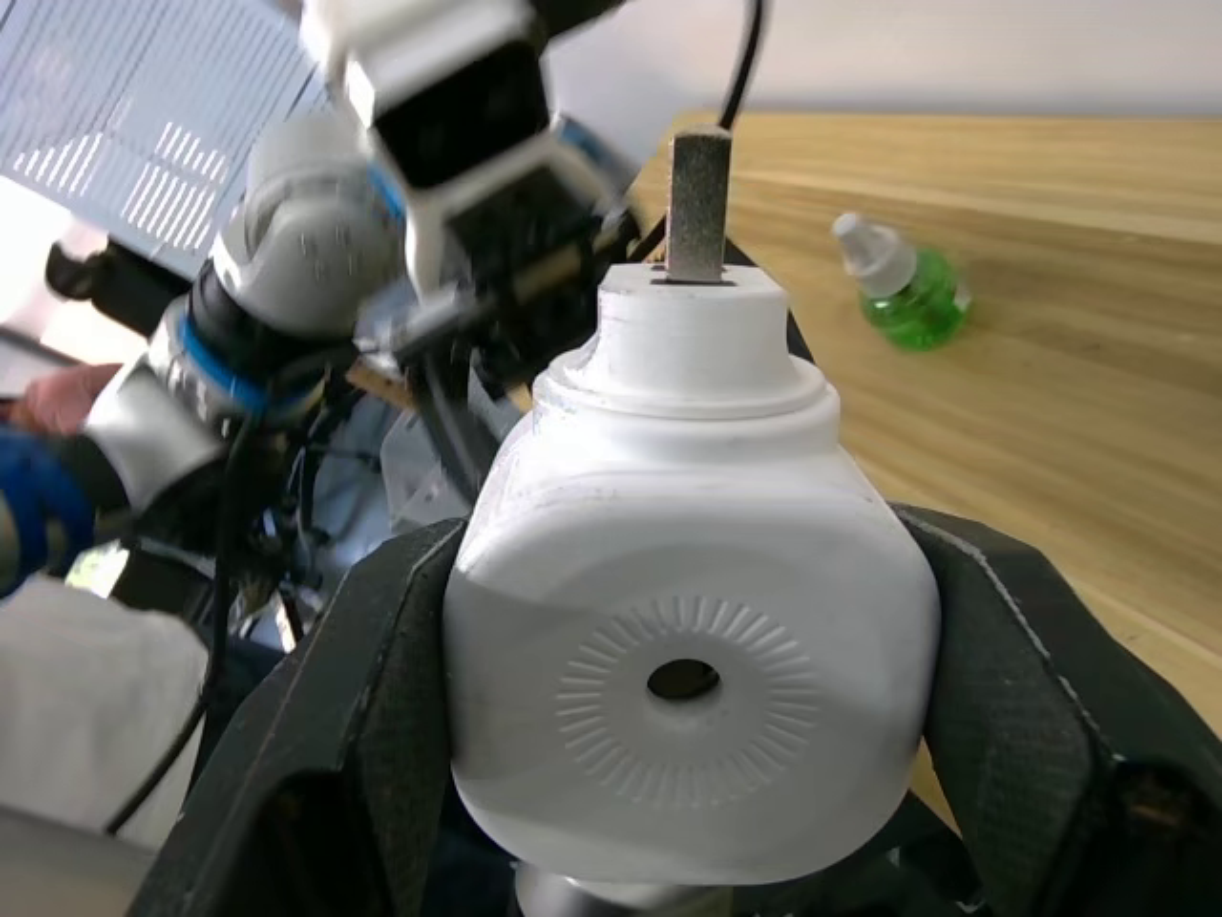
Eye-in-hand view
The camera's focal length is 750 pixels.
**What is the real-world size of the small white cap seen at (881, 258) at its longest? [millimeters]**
~45 mm

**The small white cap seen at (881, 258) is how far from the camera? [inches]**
~13.2 in

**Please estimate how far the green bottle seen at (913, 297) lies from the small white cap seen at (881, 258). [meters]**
~0.028 m

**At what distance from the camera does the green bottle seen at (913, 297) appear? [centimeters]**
~34.9 cm

